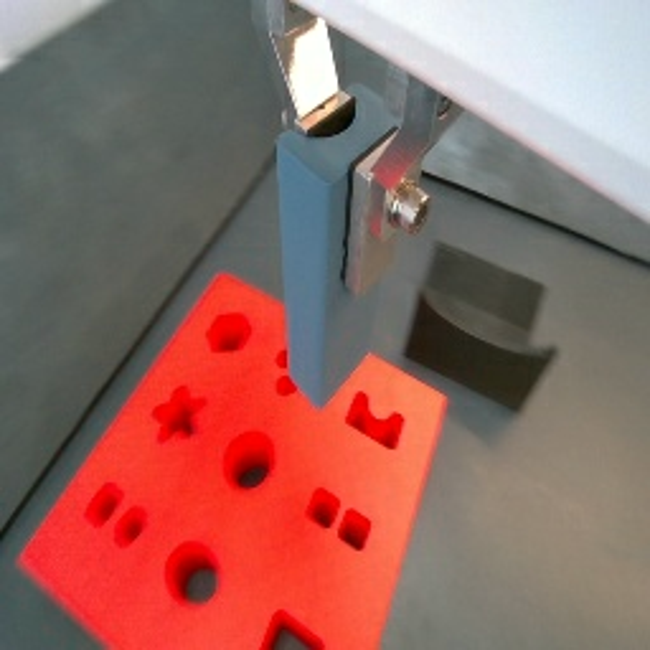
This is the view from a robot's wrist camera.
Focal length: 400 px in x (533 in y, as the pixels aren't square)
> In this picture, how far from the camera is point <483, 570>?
0.312 m
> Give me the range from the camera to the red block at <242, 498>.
0.285 m
